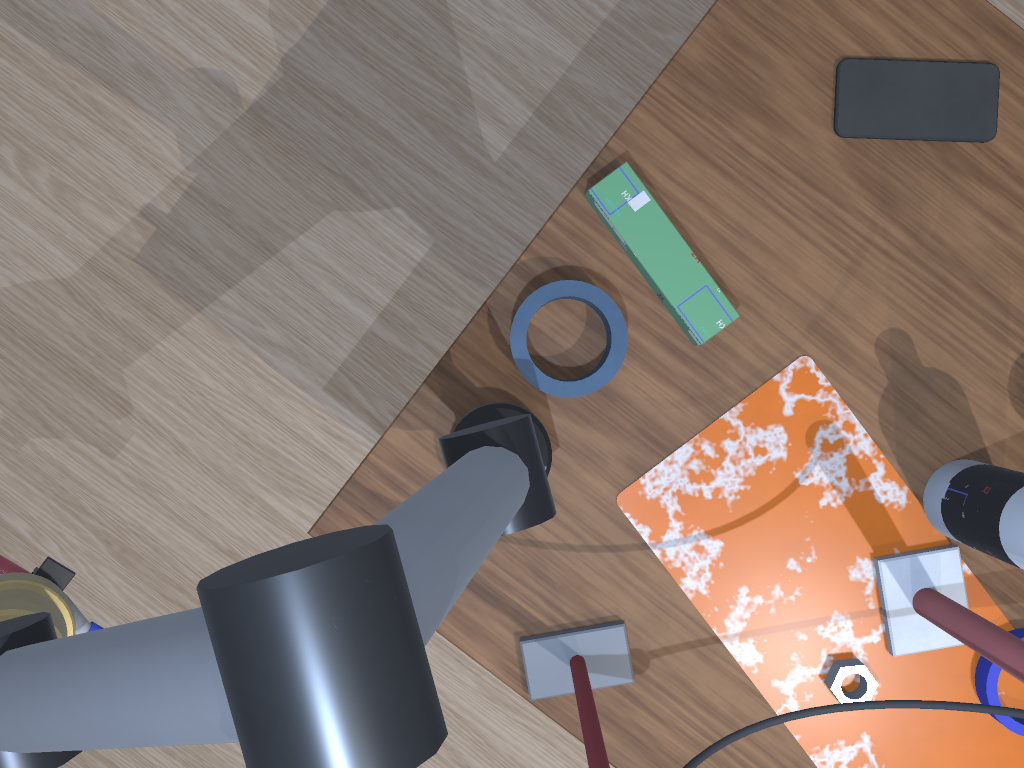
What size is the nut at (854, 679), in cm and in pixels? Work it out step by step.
Real size ≈ 4.3 cm
Edge pixels: (825, 683), (873, 678)
Size in the image = √((873 − 825)² + (683 − 678)²) = 48 px
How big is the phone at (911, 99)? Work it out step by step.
Real size ≈ 15.0 cm
Edge pixels: (835, 97), (998, 103)
Size in the image = √((998 − 835)² + (103 − 97)²) = 163 px
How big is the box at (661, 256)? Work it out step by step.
Real size ≈ 17.0 cm
Edge pixels: (604, 178), (717, 331)
Size in the image = √((717 − 604)² + (331 − 178)²) = 190 px
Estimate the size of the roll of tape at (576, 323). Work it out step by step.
Real size ≈ 10.3 cm
Edge pixels: (543, 390), (595, 286)
Size in the image = √((595 − 543)² + (390 − 286)²) = 116 px
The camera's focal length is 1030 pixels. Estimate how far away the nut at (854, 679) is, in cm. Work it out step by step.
Distance = focal length × real size / size in the image = 1030 × 4.3 / 48 = 92.3 cm
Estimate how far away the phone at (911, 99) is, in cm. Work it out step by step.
Distance = focal length × real size / size in the image = 1030 × 15.0 / 163 = 94.8 cm
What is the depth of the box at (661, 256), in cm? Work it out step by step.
Distance = focal length × real size / size in the image = 1030 × 17.0 / 190 = 92.2 cm
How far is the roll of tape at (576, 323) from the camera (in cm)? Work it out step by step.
Distance = focal length × real size / size in the image = 1030 × 10.3 / 116 = 91.5 cm
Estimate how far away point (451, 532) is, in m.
0.502
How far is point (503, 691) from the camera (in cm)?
188.7
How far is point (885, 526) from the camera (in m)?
0.963
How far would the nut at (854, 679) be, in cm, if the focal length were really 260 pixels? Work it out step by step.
Distance = focal length × real size / size in the image = 260 × 4.3 / 48 = 23.3 cm
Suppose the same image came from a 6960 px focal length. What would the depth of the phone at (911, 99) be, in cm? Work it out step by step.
Distance = focal length × real size / size in the image = 6960 × 15.0 / 163 = 640.5 cm
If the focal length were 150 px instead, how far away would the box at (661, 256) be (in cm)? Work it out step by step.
Distance = focal length × real size / size in the image = 150 × 17.0 / 190 = 13.4 cm
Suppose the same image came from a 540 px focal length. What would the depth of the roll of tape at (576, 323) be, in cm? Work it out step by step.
Distance = focal length × real size / size in the image = 540 × 10.3 / 116 = 47.9 cm
